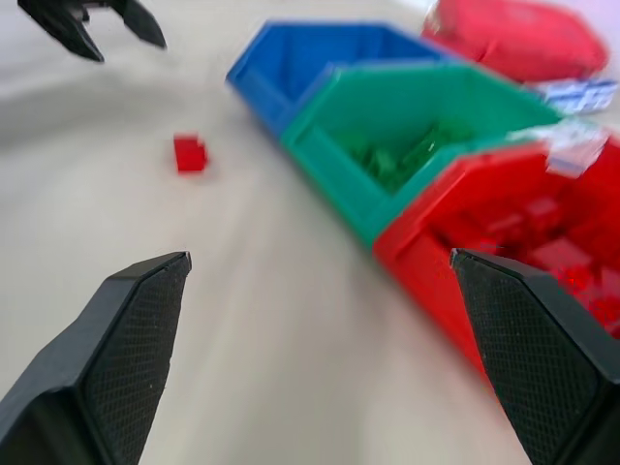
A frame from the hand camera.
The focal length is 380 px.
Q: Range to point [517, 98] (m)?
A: Point [517, 98] sits about 0.292m away.
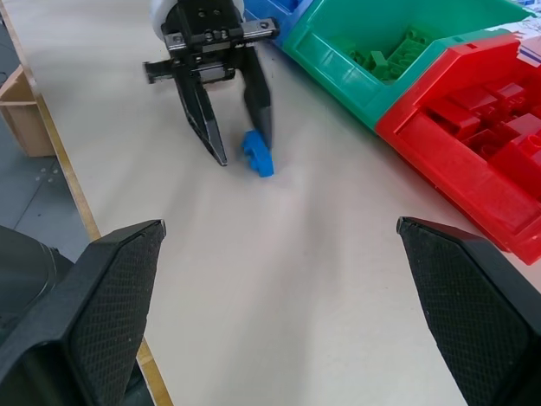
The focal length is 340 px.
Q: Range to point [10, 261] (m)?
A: Point [10, 261] sits about 0.336m away.
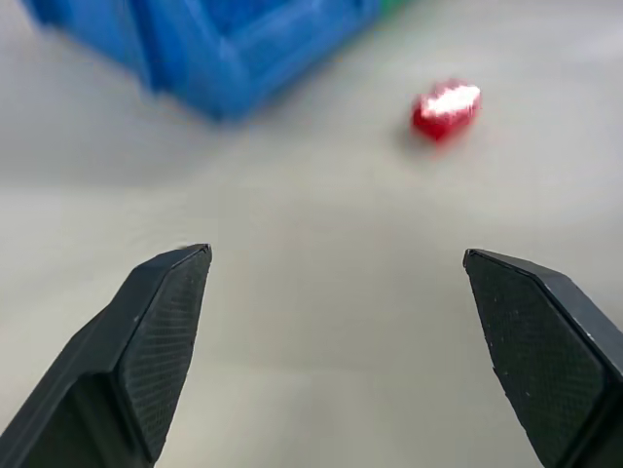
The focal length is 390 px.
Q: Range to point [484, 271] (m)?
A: Point [484, 271] sits about 0.091m away.
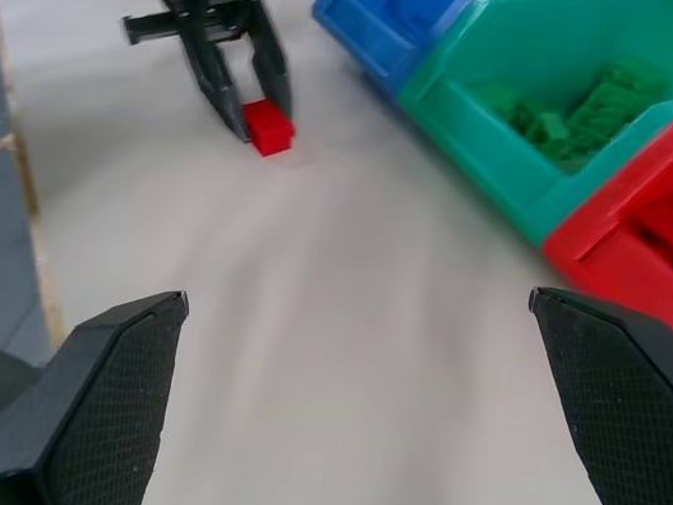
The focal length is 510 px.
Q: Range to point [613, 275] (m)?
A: Point [613, 275] sits about 0.194m away.
